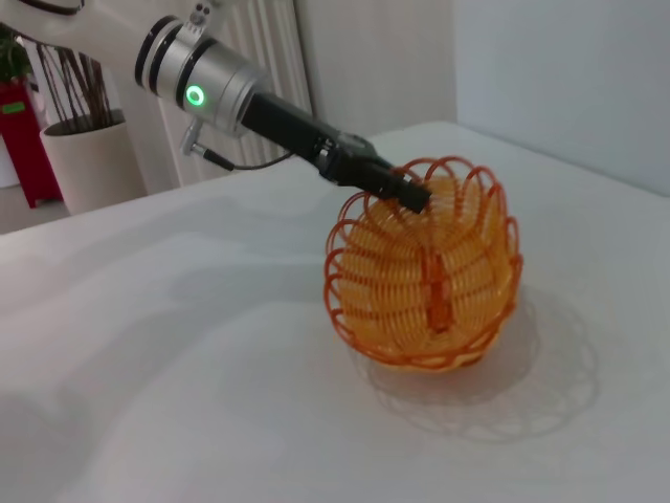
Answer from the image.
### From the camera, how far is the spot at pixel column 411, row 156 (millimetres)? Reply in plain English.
735 millimeters.

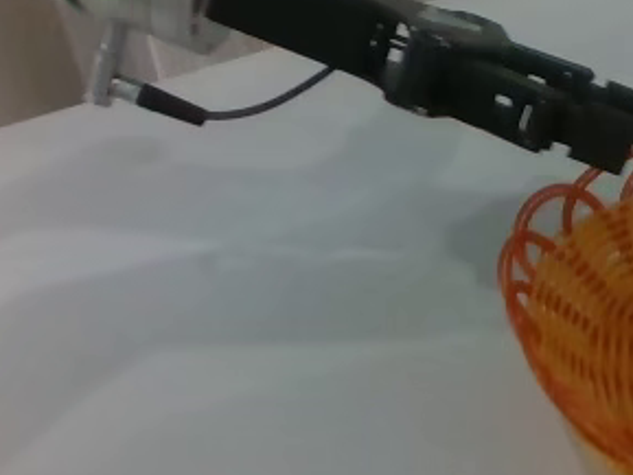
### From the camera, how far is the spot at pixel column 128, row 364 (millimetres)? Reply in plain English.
475 millimeters.

